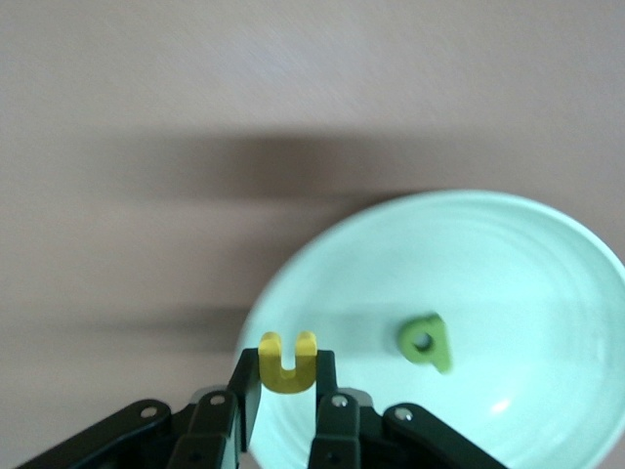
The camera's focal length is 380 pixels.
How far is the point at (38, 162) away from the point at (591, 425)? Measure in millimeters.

approximately 306 mm

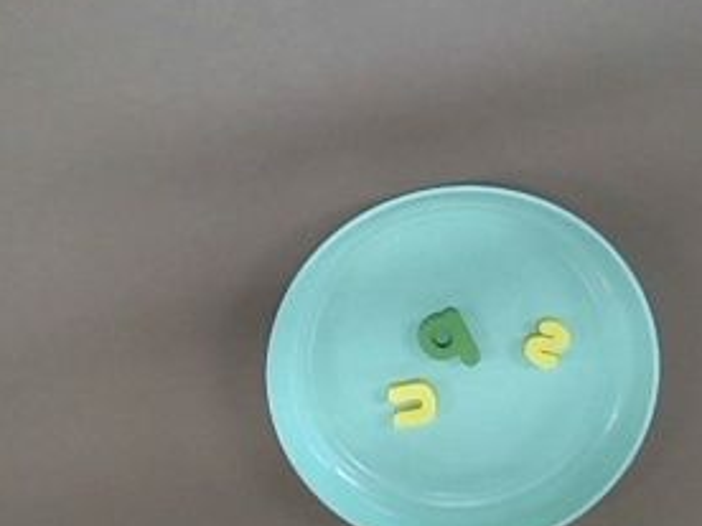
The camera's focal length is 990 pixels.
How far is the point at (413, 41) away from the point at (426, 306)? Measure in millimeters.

approximately 133 mm

